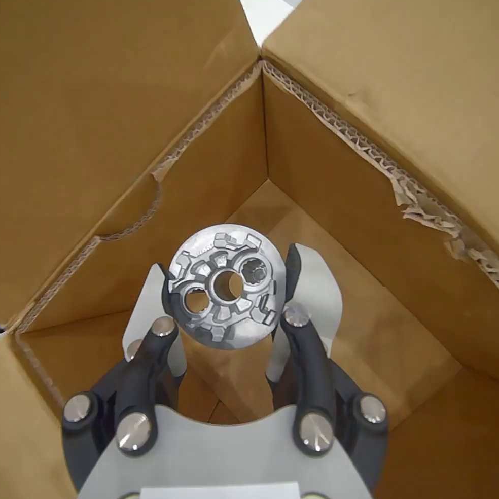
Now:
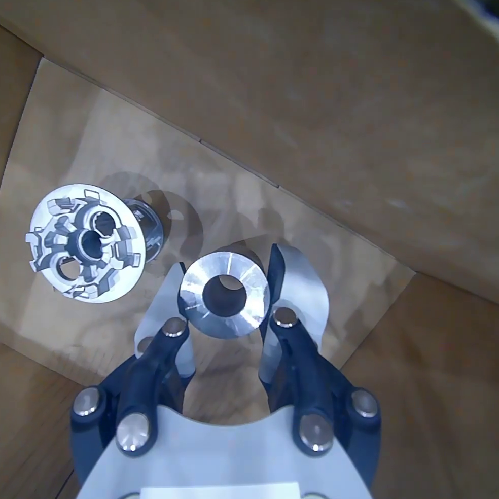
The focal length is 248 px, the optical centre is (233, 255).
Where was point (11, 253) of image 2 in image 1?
hidden
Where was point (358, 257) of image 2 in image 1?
[426, 345]
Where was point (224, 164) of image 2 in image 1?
[353, 262]
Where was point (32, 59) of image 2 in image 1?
[266, 176]
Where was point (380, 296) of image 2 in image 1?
[437, 378]
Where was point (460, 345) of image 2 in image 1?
[490, 412]
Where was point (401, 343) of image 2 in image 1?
[449, 412]
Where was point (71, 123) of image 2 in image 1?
[270, 213]
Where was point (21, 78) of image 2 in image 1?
[257, 184]
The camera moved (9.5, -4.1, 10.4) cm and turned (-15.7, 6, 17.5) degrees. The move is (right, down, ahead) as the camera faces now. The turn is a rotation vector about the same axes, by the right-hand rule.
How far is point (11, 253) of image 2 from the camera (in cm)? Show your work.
Same point in image 1: hidden, so can't triangulate
Depth ≈ 18.5 cm
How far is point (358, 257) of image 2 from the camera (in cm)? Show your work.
Same point in image 1: (426, 345)
Lens distortion: too large to triangulate
Depth ≈ 16.9 cm
